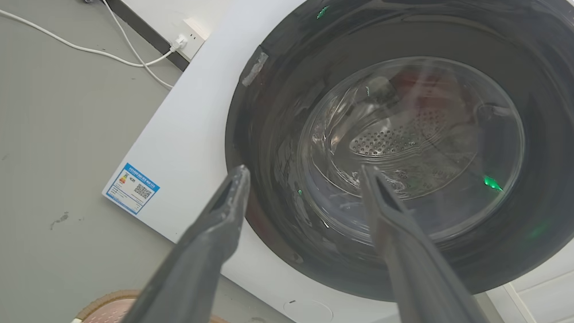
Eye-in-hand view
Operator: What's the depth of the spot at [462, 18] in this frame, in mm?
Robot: About 264 millimeters.
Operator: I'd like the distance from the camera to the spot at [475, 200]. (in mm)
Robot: I'd say 398 millimeters.
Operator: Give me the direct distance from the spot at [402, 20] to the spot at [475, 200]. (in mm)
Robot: Roughly 288 millimeters in a straight line.
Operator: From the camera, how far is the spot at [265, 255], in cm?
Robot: Approximately 56.8 centimeters.
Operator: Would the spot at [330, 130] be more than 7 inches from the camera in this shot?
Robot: Yes
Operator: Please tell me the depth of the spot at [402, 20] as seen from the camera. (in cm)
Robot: Roughly 28.0 centimeters.
